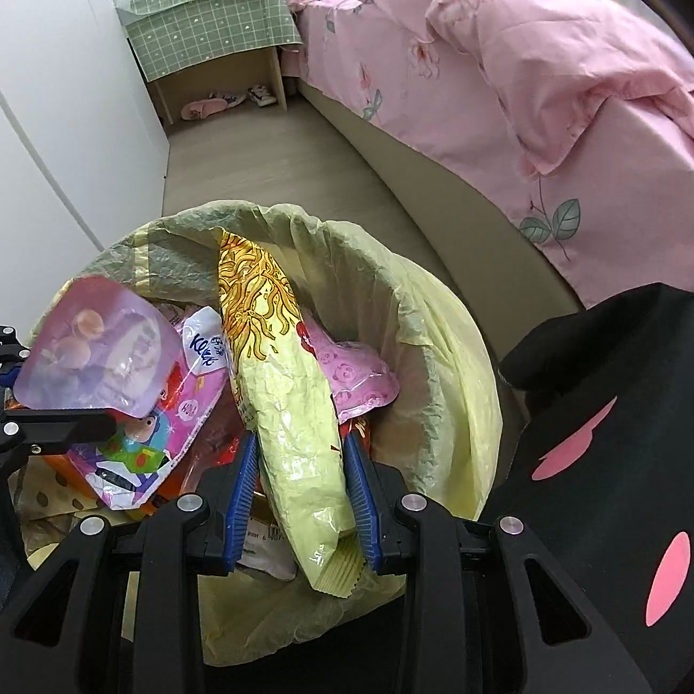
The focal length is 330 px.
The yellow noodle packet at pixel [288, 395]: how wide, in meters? 0.033 m
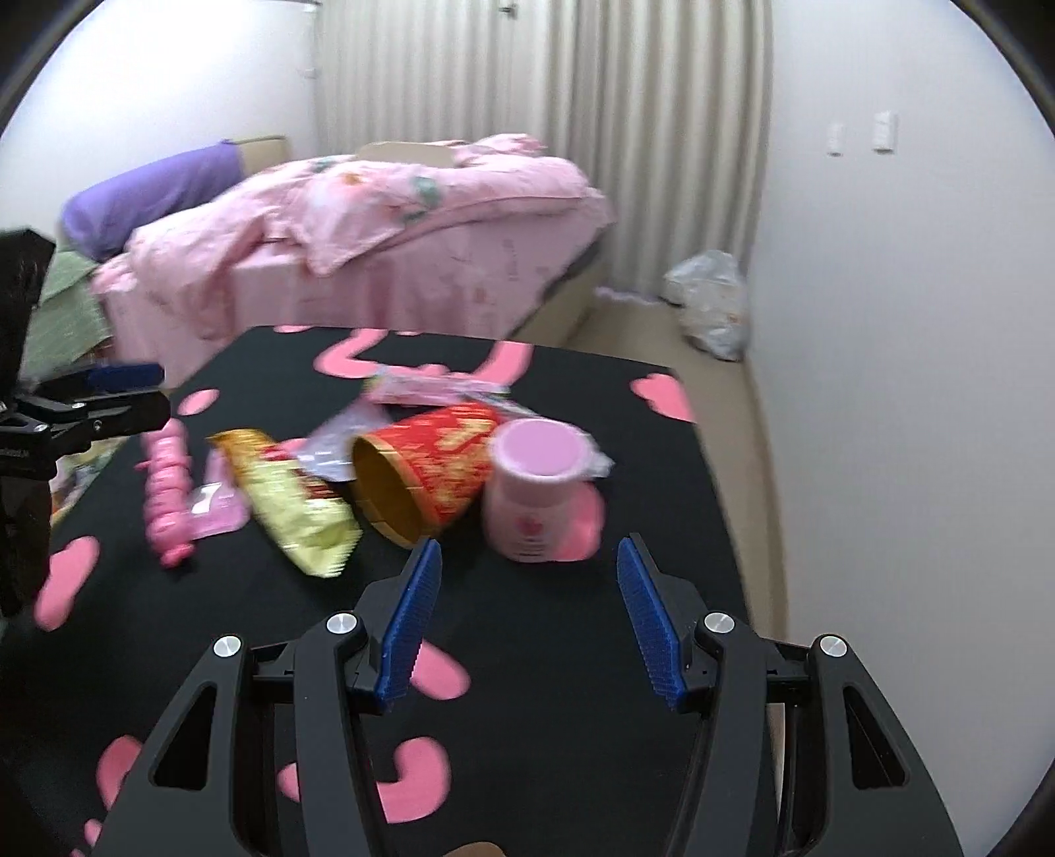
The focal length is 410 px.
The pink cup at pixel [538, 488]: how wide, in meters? 0.042 m
